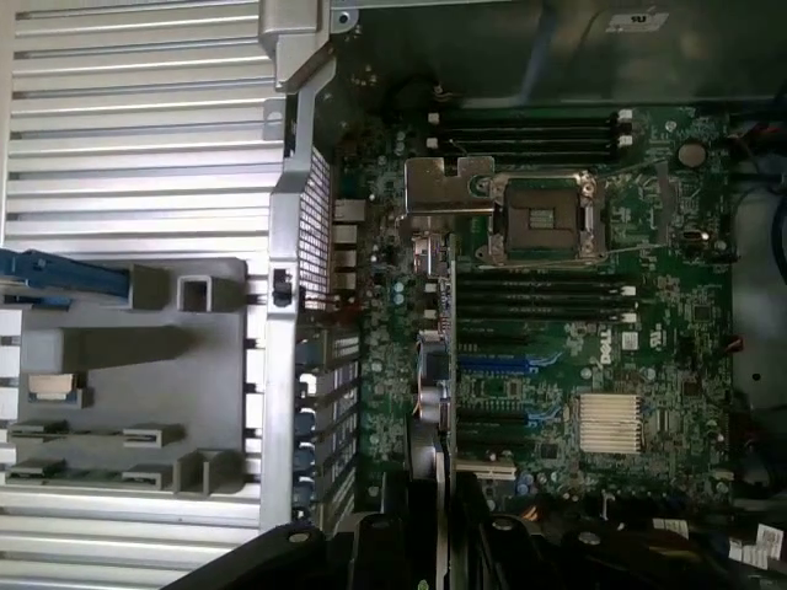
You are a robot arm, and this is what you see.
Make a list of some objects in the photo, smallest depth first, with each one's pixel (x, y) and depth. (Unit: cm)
blue plastic part: [304, 457], 27.6 cm
blue plastic part: [303, 492], 27.7 cm
blue plastic part: [304, 422], 27.7 cm
blue plastic part: [306, 353], 27.9 cm
blue plastic part: [35, 269], 31.3 cm
silver heatsink: [610, 423], 36.4 cm
green motherboard: [612, 373], 37.4 cm

